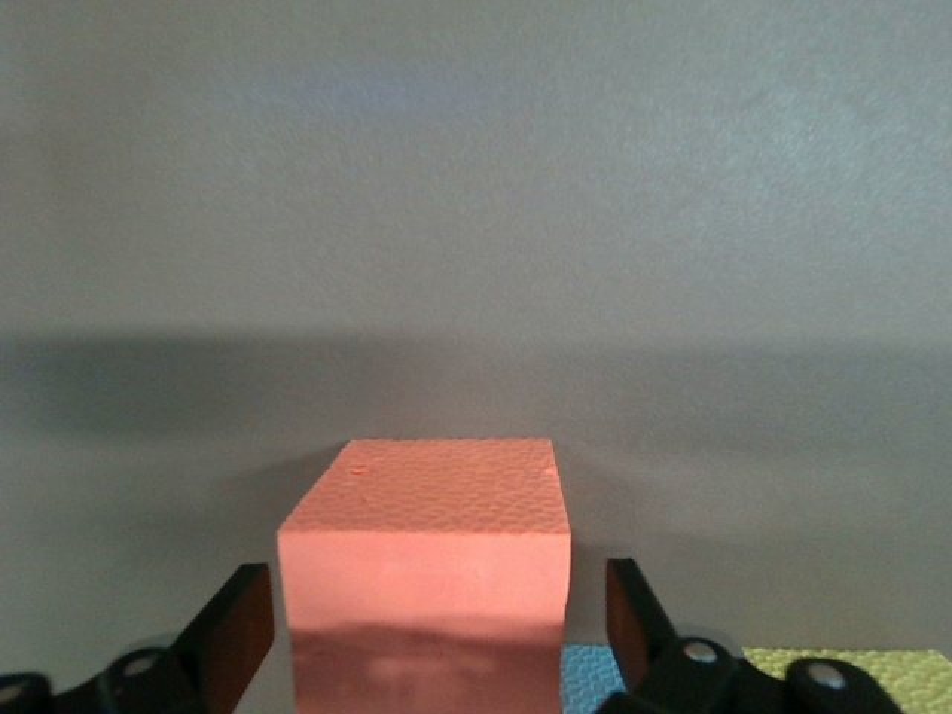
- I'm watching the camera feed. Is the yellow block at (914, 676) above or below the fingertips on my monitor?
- below
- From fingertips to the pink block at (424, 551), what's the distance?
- 5.7 centimetres
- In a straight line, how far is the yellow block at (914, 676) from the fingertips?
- 14.7 centimetres
